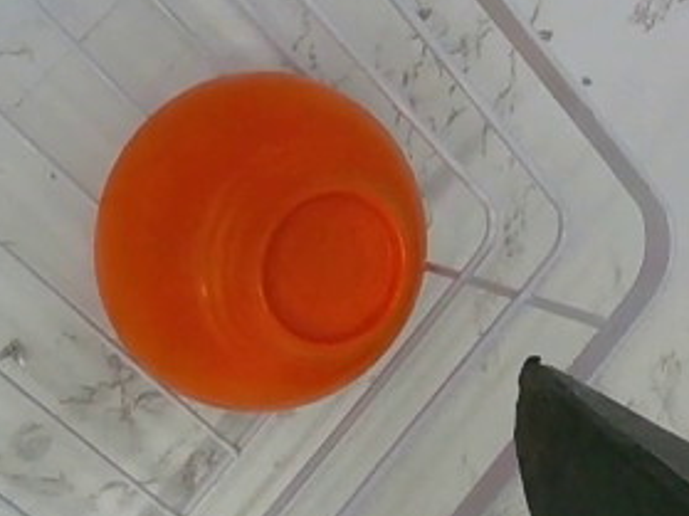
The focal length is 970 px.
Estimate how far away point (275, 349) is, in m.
0.274
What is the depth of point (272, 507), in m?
0.360
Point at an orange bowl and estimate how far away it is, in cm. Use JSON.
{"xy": [260, 255], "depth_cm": 26.2}
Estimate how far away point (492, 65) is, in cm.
37.5
